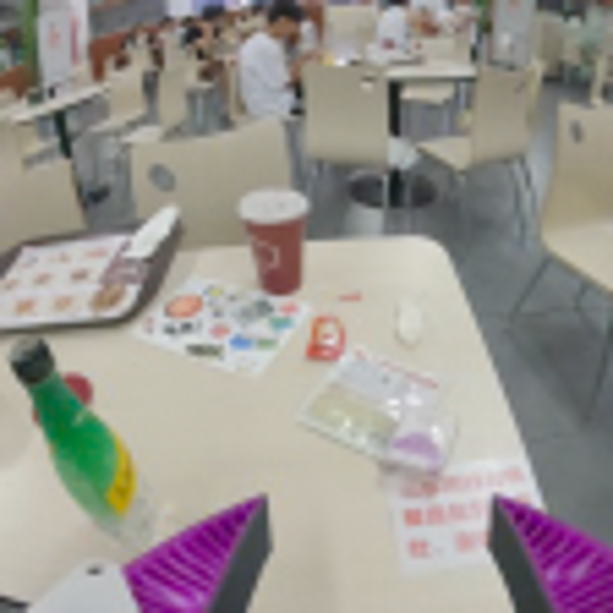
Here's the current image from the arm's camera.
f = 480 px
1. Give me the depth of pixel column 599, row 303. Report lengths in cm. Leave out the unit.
176.0
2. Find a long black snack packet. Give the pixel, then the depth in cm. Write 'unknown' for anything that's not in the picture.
unknown
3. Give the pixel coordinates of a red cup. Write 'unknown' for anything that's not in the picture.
column 276, row 238
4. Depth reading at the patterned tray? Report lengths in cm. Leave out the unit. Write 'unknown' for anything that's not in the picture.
73.7
